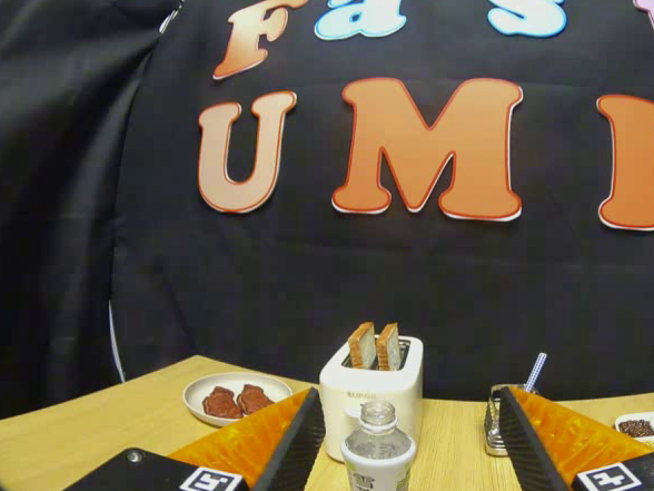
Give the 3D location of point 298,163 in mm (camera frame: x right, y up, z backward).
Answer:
(-63, 191, -732)

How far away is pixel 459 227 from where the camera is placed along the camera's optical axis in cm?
59.1

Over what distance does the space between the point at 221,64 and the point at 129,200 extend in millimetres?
533

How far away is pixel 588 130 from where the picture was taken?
0.491 m

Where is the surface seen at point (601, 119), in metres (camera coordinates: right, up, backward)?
(0.476, 0.268, -0.480)

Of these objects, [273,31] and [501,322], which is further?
[273,31]

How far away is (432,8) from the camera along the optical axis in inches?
24.89

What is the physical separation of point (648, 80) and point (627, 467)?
0.794m

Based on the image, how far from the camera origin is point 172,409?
0.547 m

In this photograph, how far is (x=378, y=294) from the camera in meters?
0.656

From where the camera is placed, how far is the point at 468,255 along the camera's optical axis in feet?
1.918

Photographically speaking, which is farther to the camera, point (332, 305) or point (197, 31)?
point (197, 31)

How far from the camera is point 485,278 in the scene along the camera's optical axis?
1.880 ft

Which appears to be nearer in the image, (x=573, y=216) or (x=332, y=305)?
(x=573, y=216)

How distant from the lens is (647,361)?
44.4cm

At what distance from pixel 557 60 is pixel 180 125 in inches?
37.71

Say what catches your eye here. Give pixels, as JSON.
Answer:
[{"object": "wooden counter", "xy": [58, 452]}]

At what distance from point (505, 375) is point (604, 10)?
3.064 ft
